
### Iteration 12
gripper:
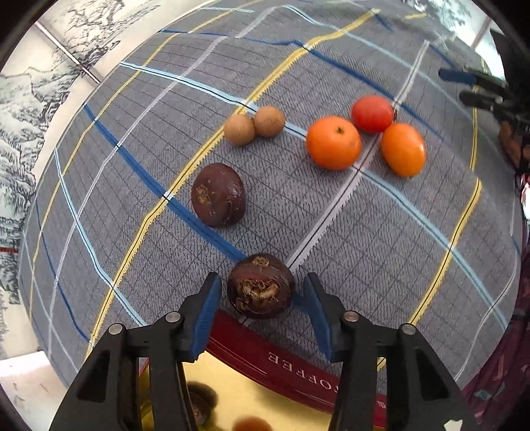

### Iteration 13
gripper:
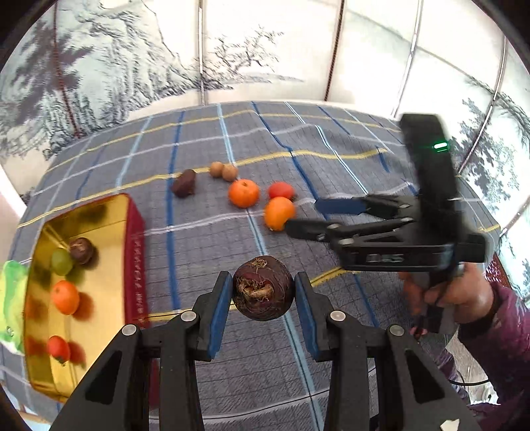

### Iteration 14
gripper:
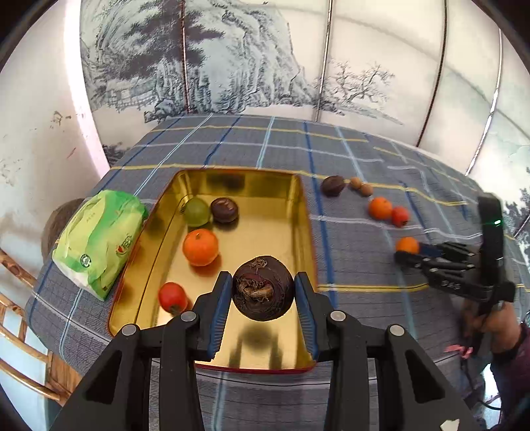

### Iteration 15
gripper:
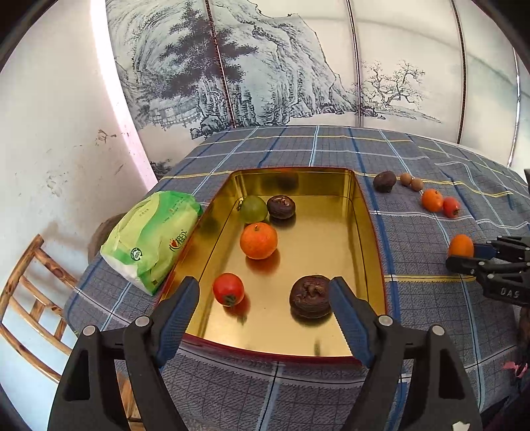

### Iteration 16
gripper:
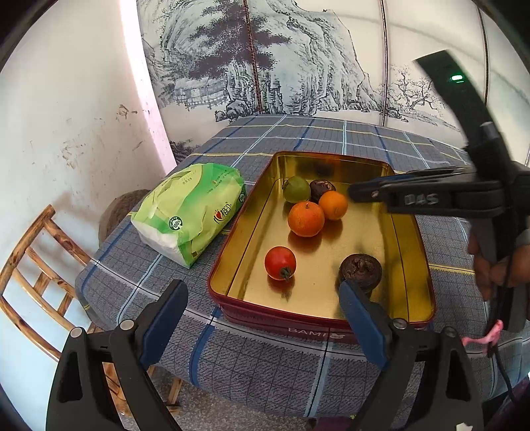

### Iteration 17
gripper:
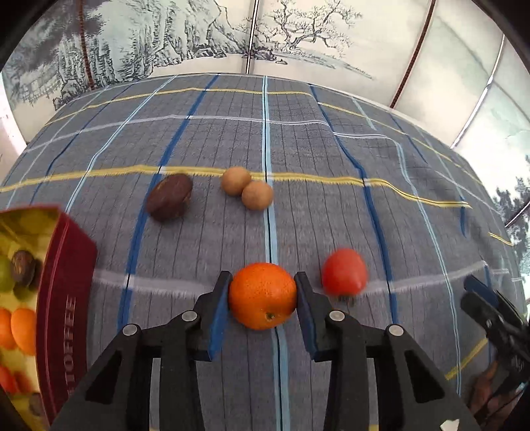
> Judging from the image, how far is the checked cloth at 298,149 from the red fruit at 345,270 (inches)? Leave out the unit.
6.1
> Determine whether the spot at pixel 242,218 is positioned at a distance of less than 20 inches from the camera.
yes
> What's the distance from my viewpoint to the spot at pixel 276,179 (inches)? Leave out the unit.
7.3
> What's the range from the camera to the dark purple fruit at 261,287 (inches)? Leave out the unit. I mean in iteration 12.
4.3
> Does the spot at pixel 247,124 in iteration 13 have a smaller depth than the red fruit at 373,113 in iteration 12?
no
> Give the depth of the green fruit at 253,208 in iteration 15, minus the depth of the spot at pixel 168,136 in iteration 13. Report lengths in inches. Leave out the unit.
-5.4
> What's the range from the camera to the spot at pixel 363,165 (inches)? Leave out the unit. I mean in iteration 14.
16.2
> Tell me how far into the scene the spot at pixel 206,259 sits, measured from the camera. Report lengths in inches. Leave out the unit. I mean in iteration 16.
8.8
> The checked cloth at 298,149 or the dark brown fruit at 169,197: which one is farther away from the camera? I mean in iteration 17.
checked cloth
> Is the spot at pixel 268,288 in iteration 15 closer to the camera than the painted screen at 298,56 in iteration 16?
yes
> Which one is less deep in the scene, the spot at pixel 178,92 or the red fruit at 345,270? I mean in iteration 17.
red fruit at 345,270
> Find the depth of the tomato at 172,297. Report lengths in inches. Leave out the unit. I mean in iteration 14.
6.5
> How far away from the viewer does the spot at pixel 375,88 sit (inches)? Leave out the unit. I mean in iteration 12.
5.8
